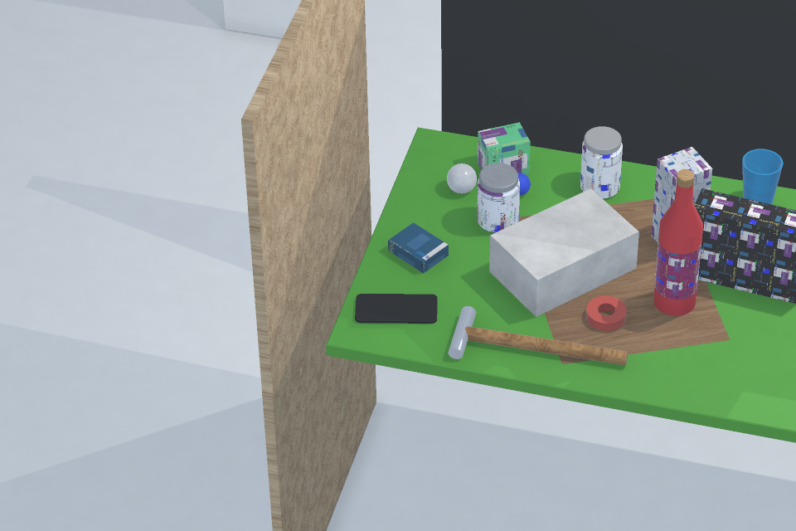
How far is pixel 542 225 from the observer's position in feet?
14.130

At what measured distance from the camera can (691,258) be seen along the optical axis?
417.2cm

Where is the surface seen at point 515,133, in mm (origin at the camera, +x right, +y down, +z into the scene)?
(223, -252, 4517)

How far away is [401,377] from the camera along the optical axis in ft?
17.386

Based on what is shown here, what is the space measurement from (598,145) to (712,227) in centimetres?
30.7

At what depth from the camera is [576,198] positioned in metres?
4.359

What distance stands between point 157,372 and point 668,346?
4.977 feet

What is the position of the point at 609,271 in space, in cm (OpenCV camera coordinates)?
(38.4, 1.1, 431.0)

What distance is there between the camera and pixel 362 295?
4299mm

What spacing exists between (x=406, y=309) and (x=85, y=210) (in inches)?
65.53

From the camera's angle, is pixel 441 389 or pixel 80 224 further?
pixel 80 224

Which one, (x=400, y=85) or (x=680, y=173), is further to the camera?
(x=400, y=85)

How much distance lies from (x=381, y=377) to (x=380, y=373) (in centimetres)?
1.3

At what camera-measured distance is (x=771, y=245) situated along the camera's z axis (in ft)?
13.809

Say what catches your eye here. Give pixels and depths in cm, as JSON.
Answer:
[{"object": "box", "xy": [563, 251], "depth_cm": 425.4}, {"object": "hammer", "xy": [526, 343], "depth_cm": 418.5}]

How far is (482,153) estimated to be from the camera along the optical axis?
14.859 ft

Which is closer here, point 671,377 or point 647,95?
point 671,377

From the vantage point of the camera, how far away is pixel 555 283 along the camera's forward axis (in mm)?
4236
